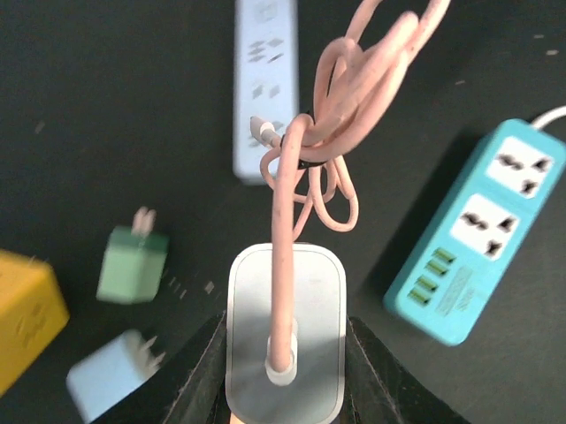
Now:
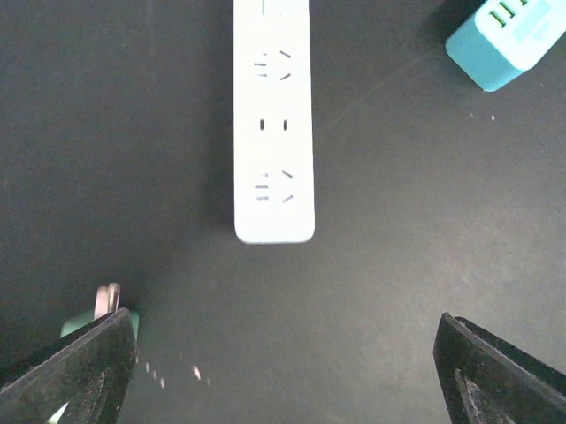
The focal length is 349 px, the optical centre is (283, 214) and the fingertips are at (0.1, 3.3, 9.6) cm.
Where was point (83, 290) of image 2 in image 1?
[128, 210]
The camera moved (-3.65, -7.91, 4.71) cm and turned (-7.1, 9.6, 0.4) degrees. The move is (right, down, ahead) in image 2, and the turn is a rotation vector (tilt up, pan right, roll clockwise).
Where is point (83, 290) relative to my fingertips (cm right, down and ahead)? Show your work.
Same point in image 1: (128, 210)
Lens distortion: small
Without the rotation = (128, 210) rotated by (7.1, -9.6, -0.4) degrees = (49, 165)
Disparity in y = 165 − 290 = -125 px
Pixels from centre = 165 − 214 = -49 px
Depth = (focal length × move down − pixels from centre × move ahead) / disparity = (349 × (-7.91) − (-49) × 4.71) / (-125) = (-2760.59 − (-230.79)) / (-125) = -2529.8 / (-125) = 20.2 cm
Right of the camera ≈ -11.8 cm
Down from the camera ≈ 4.4 cm
Offset = (right, down, depth) − fingertips = (-11.8, 4.4, 20.2) − (0.1, 3.3, 9.6) = (-11.9, 1.1, 10.6) cm
Is that point where the fingertips would close? no
